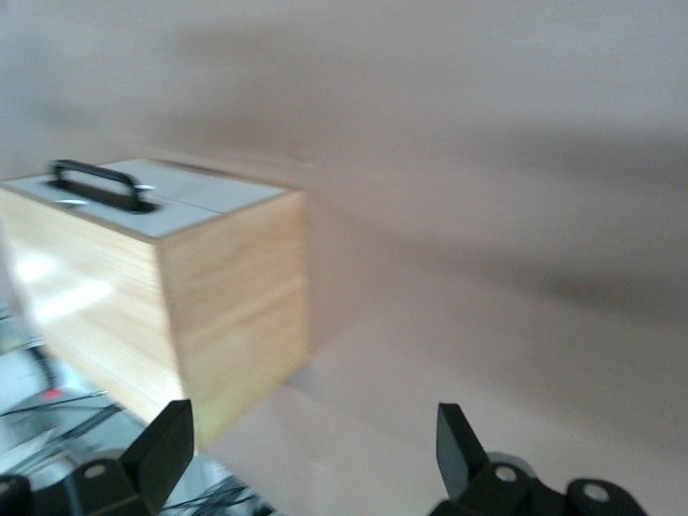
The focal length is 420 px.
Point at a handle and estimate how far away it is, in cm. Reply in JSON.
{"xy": [132, 203], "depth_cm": 41.3}
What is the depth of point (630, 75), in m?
0.295
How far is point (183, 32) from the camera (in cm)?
51.1
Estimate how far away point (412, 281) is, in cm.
45.8
